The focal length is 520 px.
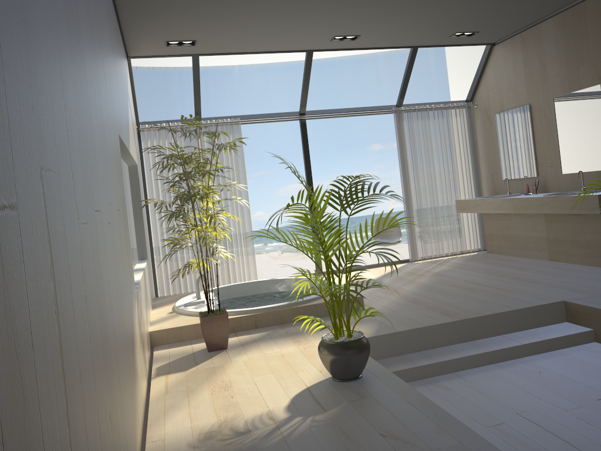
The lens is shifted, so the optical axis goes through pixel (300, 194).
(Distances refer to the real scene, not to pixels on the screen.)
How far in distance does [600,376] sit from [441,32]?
4.07 m

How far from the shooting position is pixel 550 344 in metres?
3.78

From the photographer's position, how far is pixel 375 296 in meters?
5.08

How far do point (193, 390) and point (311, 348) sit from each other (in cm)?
90

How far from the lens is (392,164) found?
56.6 feet

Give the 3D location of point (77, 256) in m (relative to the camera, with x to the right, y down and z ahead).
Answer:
(-0.56, 0.16, 1.31)

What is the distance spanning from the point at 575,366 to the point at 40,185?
3.56 meters

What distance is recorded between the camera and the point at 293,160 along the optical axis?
1717 centimetres

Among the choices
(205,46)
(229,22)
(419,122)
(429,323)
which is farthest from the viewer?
(419,122)

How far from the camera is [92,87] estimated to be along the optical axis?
6.71 feet

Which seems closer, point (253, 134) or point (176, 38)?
point (176, 38)

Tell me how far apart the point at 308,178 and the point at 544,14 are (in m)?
3.31

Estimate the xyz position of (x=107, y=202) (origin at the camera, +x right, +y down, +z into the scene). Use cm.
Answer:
(-79, 3, 212)

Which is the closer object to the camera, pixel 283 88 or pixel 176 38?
pixel 176 38

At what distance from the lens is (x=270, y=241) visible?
1701cm

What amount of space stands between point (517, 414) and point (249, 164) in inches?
572

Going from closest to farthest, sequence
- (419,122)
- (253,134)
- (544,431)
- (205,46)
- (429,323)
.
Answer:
1. (544,431)
2. (429,323)
3. (205,46)
4. (419,122)
5. (253,134)

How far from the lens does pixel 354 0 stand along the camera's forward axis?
469cm

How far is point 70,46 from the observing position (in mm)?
1576

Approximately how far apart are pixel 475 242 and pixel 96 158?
6.23m

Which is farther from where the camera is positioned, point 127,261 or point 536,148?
point 536,148

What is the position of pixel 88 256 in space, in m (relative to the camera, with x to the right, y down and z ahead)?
(-0.61, 0.18, 1.48)

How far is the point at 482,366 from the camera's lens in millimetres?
3632
